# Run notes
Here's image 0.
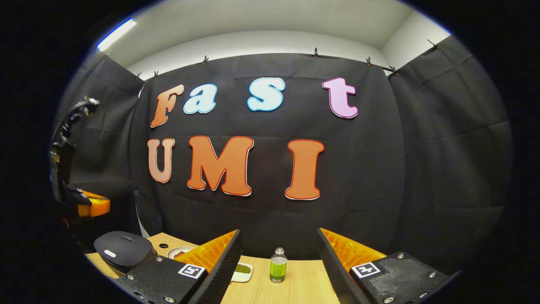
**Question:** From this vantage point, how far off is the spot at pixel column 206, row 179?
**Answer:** ~75.8cm

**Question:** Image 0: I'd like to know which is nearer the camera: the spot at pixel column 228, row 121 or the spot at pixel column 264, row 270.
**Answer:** The spot at pixel column 264, row 270

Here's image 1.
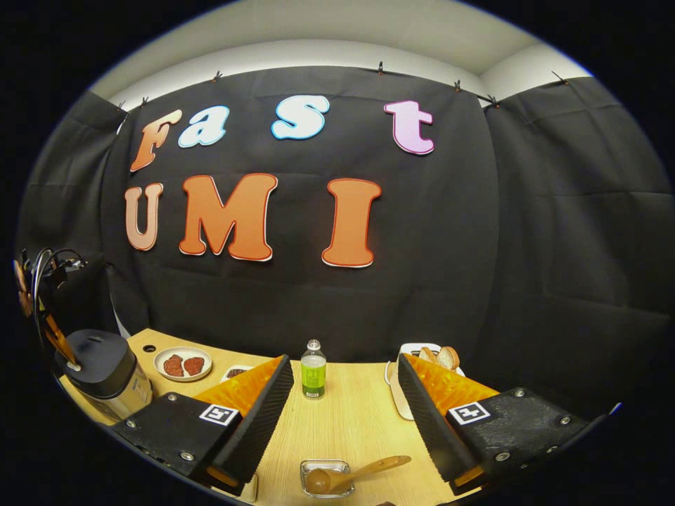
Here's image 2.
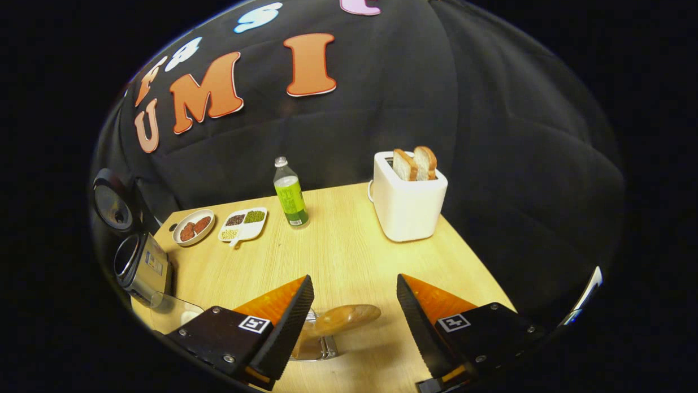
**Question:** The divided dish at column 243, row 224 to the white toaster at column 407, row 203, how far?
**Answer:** ~47.7cm

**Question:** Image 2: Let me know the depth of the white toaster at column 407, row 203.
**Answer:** ~33.5cm

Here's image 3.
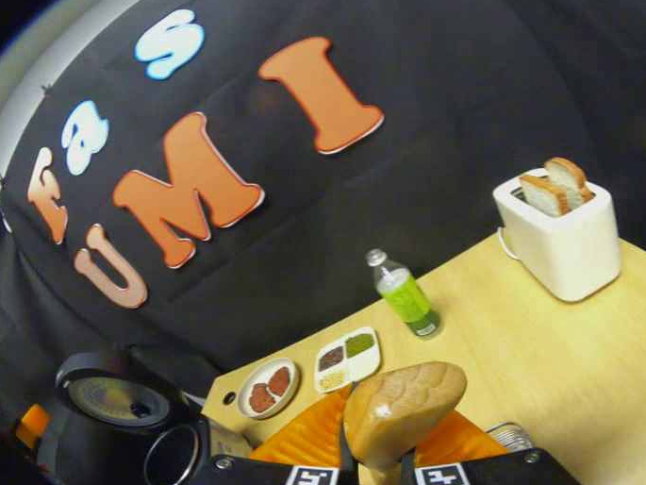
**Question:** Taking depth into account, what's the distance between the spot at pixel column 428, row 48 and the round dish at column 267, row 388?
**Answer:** ~99.2cm

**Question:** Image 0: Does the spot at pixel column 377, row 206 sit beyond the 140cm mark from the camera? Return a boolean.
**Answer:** False

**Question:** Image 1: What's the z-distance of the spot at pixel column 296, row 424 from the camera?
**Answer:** ~37.6cm

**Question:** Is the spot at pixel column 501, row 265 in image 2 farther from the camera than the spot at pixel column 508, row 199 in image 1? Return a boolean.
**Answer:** False

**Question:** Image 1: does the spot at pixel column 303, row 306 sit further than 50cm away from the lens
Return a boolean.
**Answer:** True

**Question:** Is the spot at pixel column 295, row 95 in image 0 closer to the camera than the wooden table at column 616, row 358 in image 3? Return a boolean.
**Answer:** False

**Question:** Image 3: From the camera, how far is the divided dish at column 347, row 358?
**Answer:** ~58.9cm

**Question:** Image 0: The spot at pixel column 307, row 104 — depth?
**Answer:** ~75.6cm

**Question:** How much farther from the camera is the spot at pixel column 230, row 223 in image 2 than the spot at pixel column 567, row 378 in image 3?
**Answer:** 25.5cm

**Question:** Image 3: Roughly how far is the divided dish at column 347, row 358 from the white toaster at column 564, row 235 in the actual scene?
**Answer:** ~48.4cm

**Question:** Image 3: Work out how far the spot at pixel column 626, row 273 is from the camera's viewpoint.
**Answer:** ~28.9cm

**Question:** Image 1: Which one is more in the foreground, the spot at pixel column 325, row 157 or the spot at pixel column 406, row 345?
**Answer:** The spot at pixel column 406, row 345

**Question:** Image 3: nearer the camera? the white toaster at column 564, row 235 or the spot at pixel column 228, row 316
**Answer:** The white toaster at column 564, row 235

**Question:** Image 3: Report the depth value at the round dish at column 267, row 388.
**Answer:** ~67.4cm

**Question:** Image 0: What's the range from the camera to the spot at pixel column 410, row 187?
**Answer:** ~55.7cm

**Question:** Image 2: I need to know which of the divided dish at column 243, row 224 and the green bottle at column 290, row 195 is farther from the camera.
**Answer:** The divided dish

